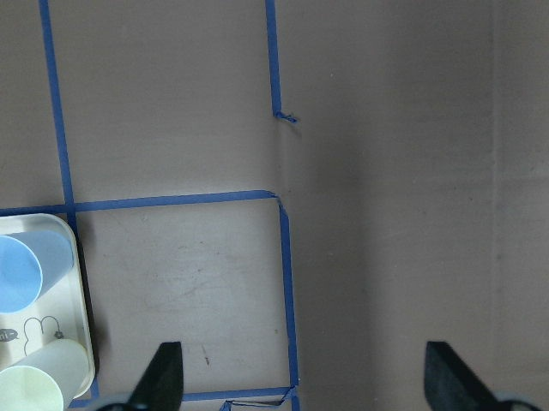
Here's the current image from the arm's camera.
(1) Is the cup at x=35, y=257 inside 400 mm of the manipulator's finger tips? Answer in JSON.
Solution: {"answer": true}
